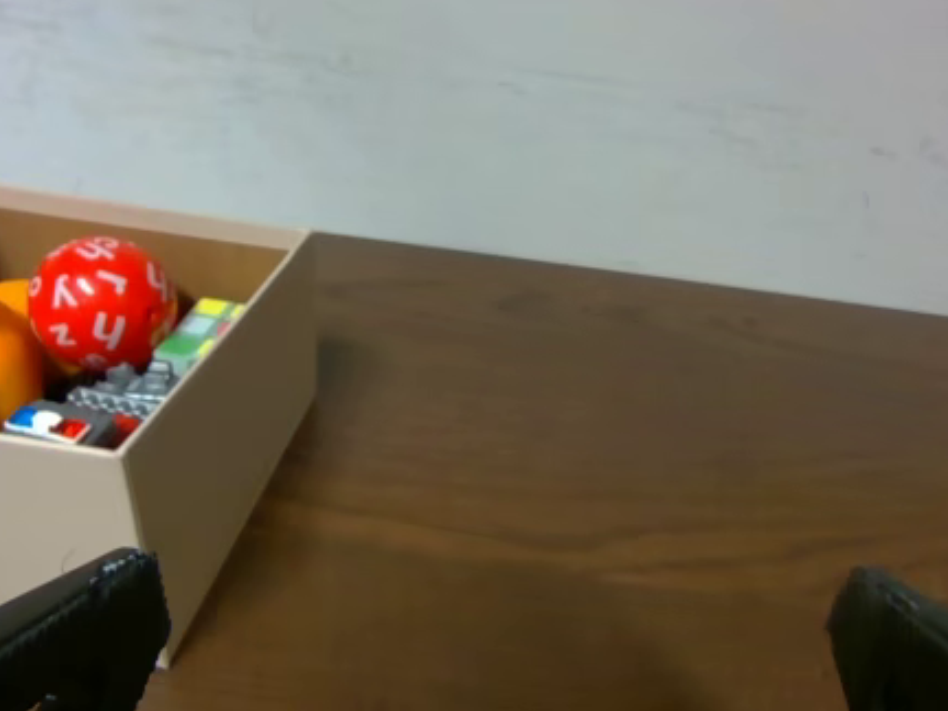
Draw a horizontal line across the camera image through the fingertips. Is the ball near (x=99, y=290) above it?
yes
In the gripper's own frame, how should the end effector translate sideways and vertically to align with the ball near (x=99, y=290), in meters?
0.175 m left; 0.033 m down
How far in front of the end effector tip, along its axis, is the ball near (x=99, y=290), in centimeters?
~22.4 cm
